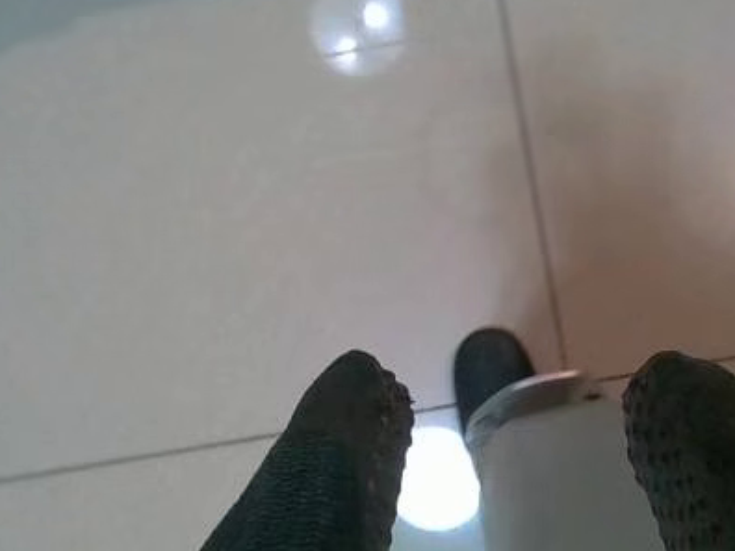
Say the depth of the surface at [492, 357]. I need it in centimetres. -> The z-distance from the camera to the surface at [492, 357] is 58.1cm.
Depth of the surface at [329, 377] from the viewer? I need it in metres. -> The surface at [329, 377] has a depth from the camera of 0.095m.
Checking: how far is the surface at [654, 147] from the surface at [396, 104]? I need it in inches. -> The distance from the surface at [654, 147] to the surface at [396, 104] is 8.7in.
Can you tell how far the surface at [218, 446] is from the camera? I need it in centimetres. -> From the viewpoint of this photo, the surface at [218, 446] is 64.9cm away.
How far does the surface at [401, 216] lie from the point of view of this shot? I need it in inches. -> Measured from the camera, the surface at [401, 216] is 25.6in away.
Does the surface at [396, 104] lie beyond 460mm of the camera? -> Yes.
